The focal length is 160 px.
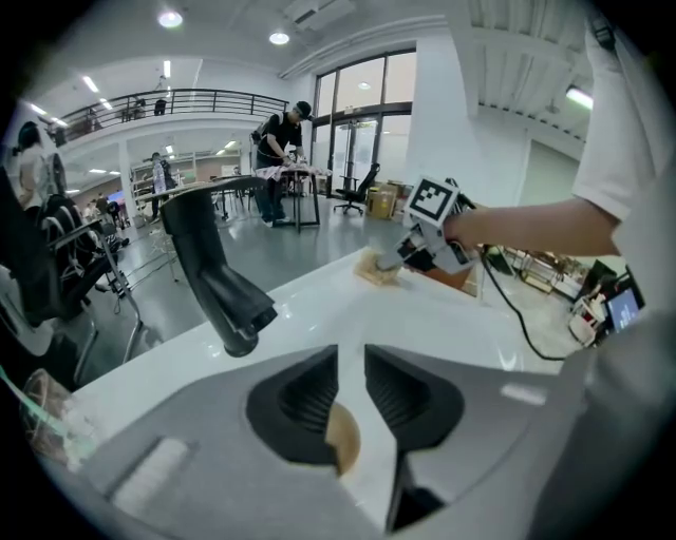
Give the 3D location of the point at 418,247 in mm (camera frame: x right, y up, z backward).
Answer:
(123, 33, -257)

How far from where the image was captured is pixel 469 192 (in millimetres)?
2540

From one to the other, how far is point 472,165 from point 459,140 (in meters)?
0.545

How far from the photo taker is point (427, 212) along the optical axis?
21.7cm

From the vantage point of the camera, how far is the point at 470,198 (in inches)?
101.30

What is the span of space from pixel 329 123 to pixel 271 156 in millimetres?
4113

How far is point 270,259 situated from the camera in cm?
134.7

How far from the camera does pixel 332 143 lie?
4.299m

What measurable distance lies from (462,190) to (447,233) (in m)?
3.534

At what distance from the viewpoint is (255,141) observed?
5.085 feet

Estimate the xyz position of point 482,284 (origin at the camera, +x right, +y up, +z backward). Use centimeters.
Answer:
(187.8, -24.5, -181.6)

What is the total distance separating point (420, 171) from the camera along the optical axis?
292.1 centimetres

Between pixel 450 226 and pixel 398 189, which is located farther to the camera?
pixel 398 189

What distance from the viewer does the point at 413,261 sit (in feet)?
0.939

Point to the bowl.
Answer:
(344,442)

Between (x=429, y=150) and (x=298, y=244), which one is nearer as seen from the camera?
(x=298, y=244)

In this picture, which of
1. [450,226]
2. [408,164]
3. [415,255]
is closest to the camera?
[450,226]

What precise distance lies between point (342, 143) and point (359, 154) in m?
0.729
